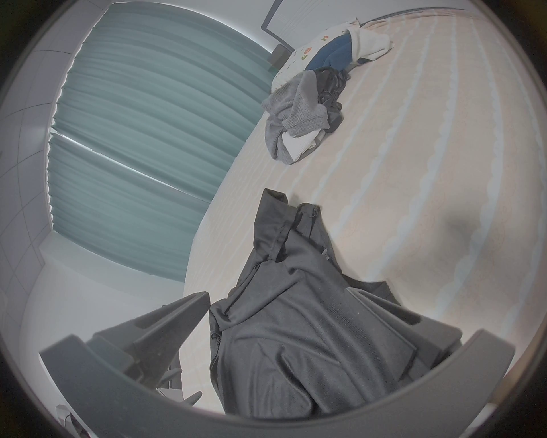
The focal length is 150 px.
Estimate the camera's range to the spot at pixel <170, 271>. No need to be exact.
The z-distance from the camera to the spot at pixel <170, 271> is 2.01 m.
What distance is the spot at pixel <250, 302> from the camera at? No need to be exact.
The picture puts the spot at pixel <250, 302> at a depth of 0.28 m.
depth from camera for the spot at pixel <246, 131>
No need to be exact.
From the lens, the spot at pixel <246, 131> is about 1.35 m away.
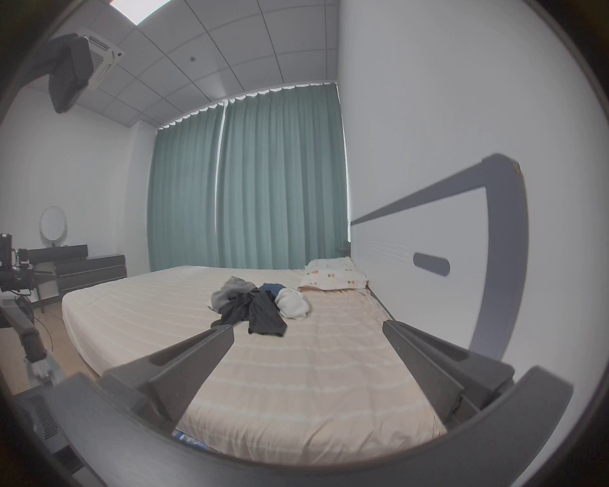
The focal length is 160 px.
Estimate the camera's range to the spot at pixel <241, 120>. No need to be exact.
The z-distance from the camera to the spot at pixel <241, 120> is 1.93 m.
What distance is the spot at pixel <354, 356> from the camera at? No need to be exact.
The picture puts the spot at pixel <354, 356> at a depth of 0.40 m.
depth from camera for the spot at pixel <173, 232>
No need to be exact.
From the lens, the spot at pixel <173, 232> is about 2.16 m away.
